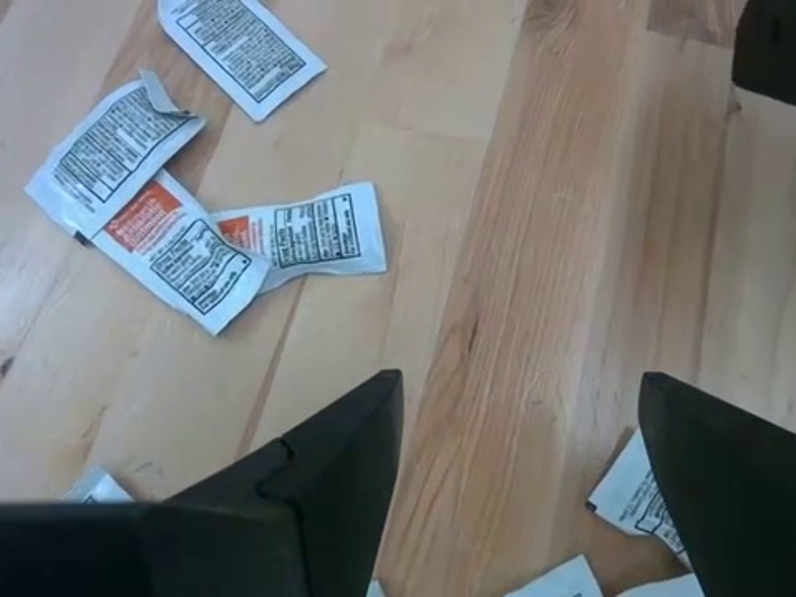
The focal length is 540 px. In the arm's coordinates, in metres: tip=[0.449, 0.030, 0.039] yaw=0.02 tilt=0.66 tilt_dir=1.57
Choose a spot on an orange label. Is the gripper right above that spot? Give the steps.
Orange label: at (156, 204)
Going straight down, the gripper lands at: (506, 414)
Offset right in the picture ≈ -0.107 m
Offset up in the picture ≈ 0.062 m
Picture right, in the arm's axes = (cos(yaw), sin(yaw)) = (cos(0.02), sin(0.02)) = (1.000, 0.020)
Picture up, in the arm's axes = (-sin(yaw), cos(yaw)) = (-0.020, 1.000)
Move = offset right * picture right + offset up * picture up = -0.107 * (1.000, 0.020) + 0.062 * (-0.020, 1.000) = (-0.108, 0.060) m
Target = tip + move = (0.449, 0.030) + (-0.108, 0.060) = (0.341, 0.090) m
Distance to move = sqrt((-0.108)^2 + 0.060^2) = 0.124 m
Lined up (within 0.02 m)? 0.124 >= 0.02, so no
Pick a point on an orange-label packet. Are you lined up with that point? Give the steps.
Orange-label packet: at (163, 239)
Going straight down, the gripper lands at: (506, 414)
Offset right in the picture ≈ -0.103 m
Offset up in the picture ≈ 0.051 m
Picture right, in the arm's axes = (cos(yaw), sin(yaw)) = (cos(0.02), sin(0.02)) = (1.000, 0.020)
Picture up, in the arm's axes = (-sin(yaw), cos(yaw)) = (-0.020, 1.000)
Move = offset right * picture right + offset up * picture up = -0.103 * (1.000, 0.020) + 0.051 * (-0.020, 1.000) = (-0.104, 0.049) m
Target = tip + move = (0.449, 0.030) + (-0.104, 0.049) = (0.345, 0.079) m
Distance to move = sqrt((-0.104)^2 + 0.049^2) = 0.115 m
Lined up (within 0.02 m)? 0.115 >= 0.02, so no
